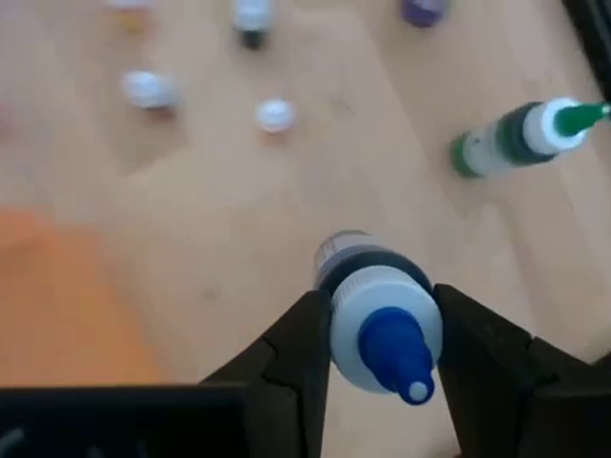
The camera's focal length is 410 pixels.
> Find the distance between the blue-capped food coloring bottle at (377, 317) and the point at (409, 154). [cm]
Approximately 21 centimetres.
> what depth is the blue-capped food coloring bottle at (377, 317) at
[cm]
Roughly 9 centimetres.
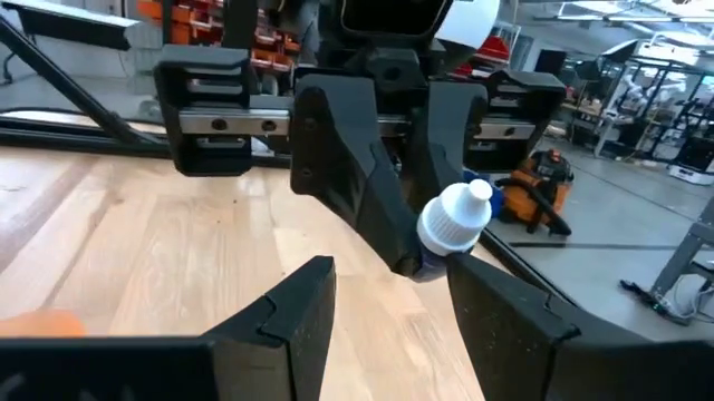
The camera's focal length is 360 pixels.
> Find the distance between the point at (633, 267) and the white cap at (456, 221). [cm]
Approximately 301 centimetres.
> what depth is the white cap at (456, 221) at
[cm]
Roughly 9 centimetres.
